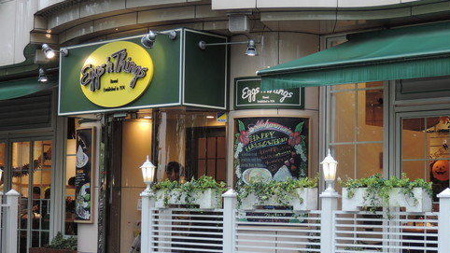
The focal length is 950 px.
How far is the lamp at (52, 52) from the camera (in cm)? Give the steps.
Endpoints: (41, 49), (68, 54)
Physical size ≈ 40.2 cm
Apparent size = √((68 − 41)² + (54 − 49)²) = 27 px
Depth = focal length × physical size ÷ apparent size = 950 × 40.2 ÷ 27 = 1414.4 cm
